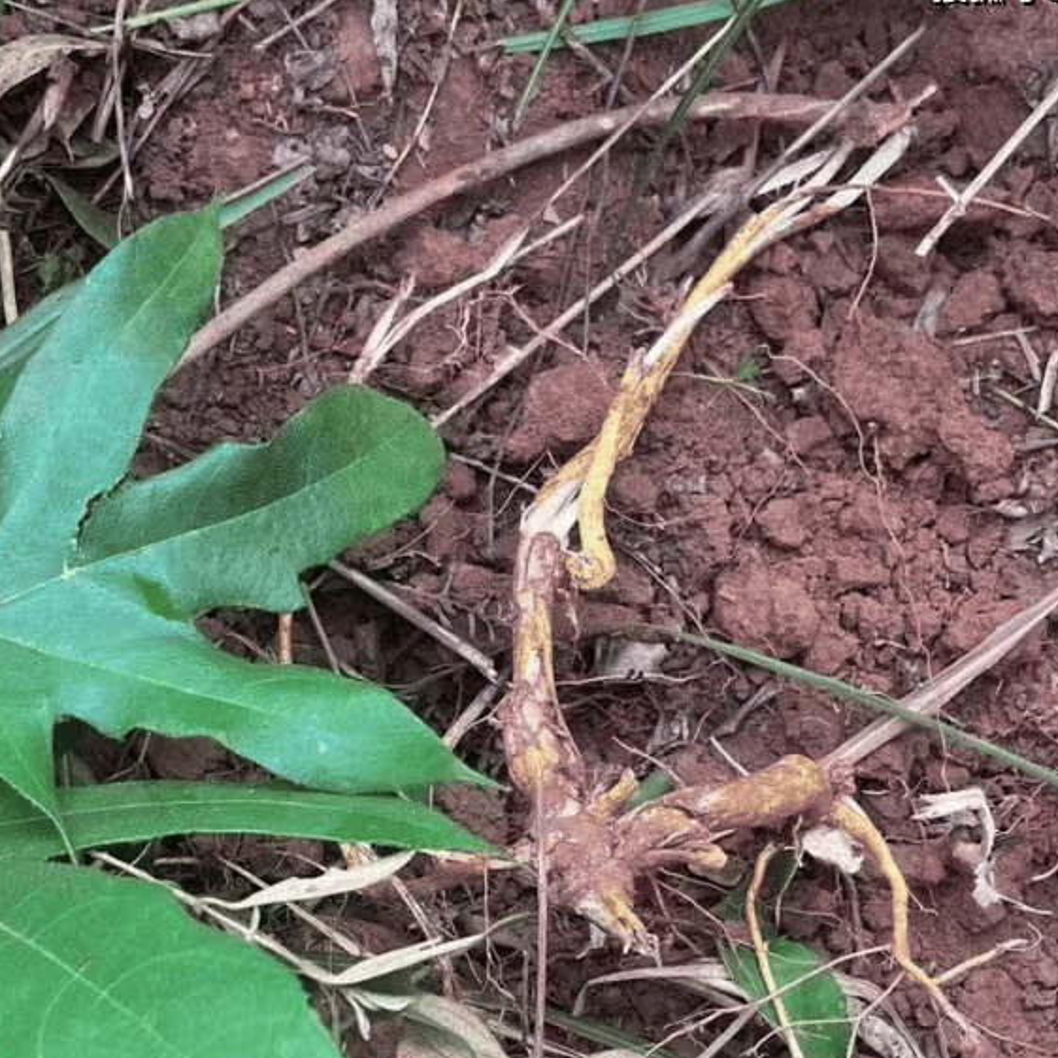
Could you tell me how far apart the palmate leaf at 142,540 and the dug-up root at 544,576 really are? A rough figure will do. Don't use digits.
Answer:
twelve centimetres
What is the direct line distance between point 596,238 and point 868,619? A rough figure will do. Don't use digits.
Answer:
fourteen centimetres
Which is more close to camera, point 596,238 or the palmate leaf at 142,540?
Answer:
the palmate leaf at 142,540
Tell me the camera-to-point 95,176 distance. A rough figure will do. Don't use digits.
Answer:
sixty-one centimetres
